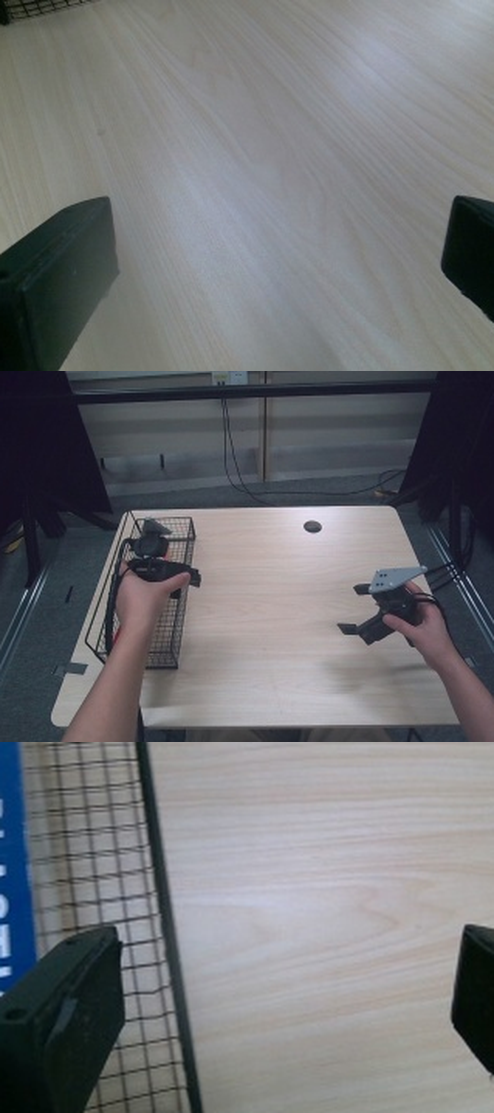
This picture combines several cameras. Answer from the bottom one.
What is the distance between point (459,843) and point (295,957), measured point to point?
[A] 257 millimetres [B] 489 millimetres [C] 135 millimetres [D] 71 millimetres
[C]

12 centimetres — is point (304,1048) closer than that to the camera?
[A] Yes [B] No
[B]

